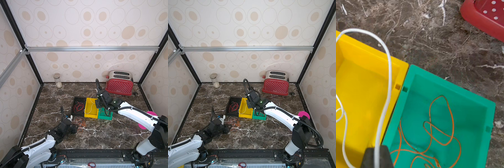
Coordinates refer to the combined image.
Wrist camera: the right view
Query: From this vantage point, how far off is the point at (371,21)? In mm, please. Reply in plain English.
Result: The point at (371,21) sits 315 mm from the camera.
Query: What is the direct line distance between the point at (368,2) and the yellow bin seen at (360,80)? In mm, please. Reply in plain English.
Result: The distance separating the point at (368,2) and the yellow bin seen at (360,80) is roughly 157 mm.
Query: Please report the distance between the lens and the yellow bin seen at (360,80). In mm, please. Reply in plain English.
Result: The yellow bin seen at (360,80) is at a depth of 282 mm.
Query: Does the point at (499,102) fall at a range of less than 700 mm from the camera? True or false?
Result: true
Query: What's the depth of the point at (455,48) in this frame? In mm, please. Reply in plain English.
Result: The picture puts the point at (455,48) at a depth of 352 mm.
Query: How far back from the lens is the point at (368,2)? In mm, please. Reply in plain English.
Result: The point at (368,2) appears at a camera distance of 322 mm.
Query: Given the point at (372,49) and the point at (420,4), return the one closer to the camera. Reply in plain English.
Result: The nearer to the camera, of the point at (372,49) and the point at (420,4), is the point at (372,49).
